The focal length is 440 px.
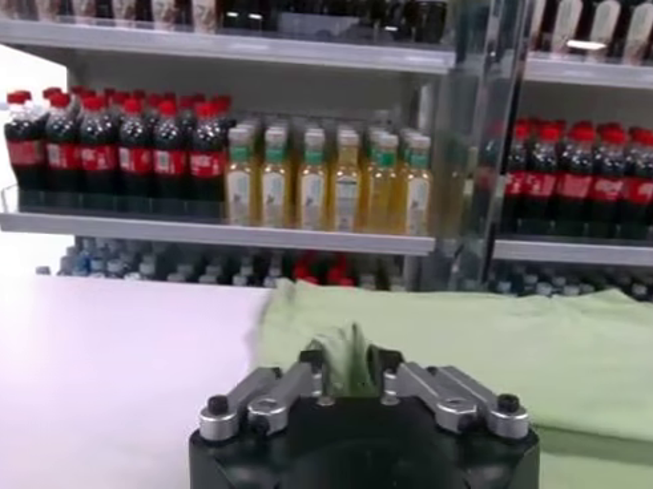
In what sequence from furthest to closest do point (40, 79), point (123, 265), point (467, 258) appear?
point (40, 79) > point (123, 265) > point (467, 258)

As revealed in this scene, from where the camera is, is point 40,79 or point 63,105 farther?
point 40,79

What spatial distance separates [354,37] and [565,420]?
778mm

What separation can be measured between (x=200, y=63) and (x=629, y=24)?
0.942 m

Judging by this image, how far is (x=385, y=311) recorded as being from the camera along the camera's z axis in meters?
0.384

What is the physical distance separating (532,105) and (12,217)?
1251 millimetres

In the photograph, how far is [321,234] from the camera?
2.909 ft

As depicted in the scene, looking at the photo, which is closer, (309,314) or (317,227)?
(309,314)

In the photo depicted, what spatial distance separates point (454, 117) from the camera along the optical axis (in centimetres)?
84.4

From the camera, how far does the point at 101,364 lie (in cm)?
28.8

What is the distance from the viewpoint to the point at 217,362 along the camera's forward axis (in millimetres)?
301

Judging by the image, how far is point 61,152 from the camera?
0.849m

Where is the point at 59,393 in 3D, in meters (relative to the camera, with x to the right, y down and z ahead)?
(-0.160, 0.089, 0.258)

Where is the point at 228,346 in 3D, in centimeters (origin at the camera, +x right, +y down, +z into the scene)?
(-7.3, 7.5, 32.2)

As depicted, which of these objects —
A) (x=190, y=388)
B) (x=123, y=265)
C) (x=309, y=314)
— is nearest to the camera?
(x=190, y=388)

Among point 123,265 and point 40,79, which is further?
point 40,79

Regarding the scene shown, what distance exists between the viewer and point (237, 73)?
3.672ft

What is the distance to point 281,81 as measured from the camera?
1.134 m

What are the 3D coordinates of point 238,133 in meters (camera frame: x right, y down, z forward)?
(-0.173, -0.219, 0.868)

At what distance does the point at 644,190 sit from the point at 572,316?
27.33 inches

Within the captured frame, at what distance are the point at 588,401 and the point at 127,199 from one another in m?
0.855

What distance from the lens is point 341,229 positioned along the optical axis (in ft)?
2.983

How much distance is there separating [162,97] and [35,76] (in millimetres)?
641
